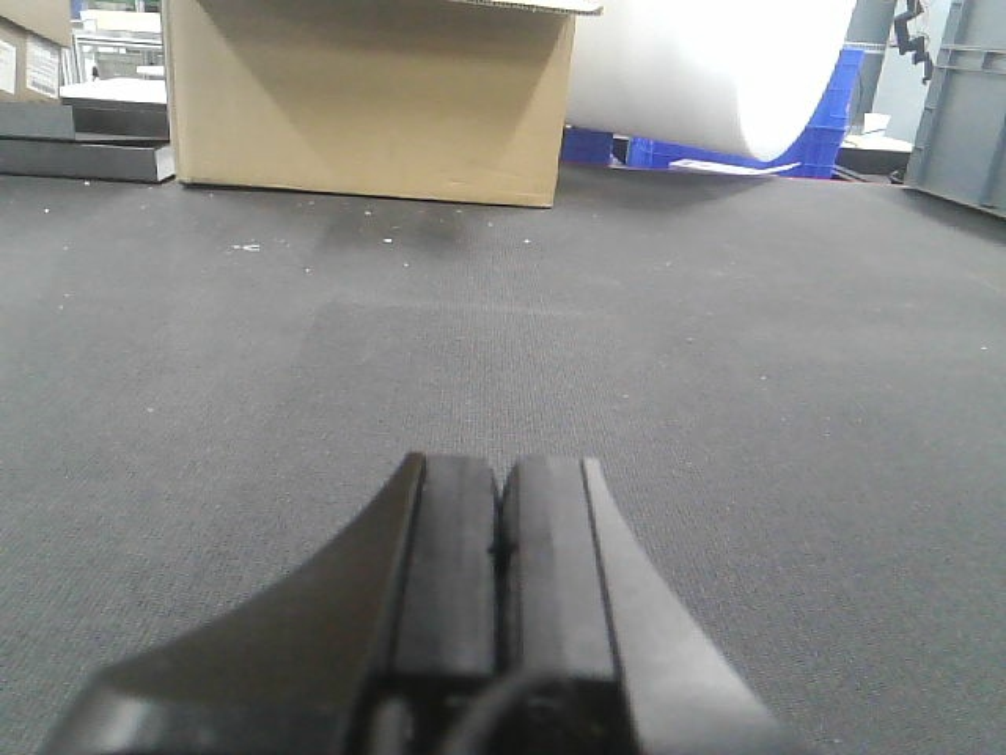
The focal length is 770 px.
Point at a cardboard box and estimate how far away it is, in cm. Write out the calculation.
Pixel: (389, 98)
Endpoints: (170, 103), (565, 103)
Apparent size = 565 − 170 = 395 px
True size ≈ 43.7 cm
Distance = focal length × true size / apparent size = 770 × 43.7 / 395 = 85.2 cm
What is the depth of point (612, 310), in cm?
62.3
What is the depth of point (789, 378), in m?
0.524
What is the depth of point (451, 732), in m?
0.071
